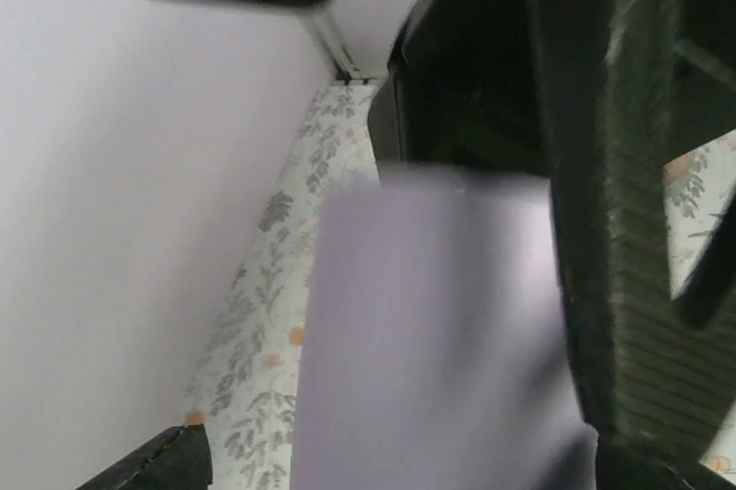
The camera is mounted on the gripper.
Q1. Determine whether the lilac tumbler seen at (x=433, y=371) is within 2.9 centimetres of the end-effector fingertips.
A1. Yes

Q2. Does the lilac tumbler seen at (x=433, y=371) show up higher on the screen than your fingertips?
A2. Yes

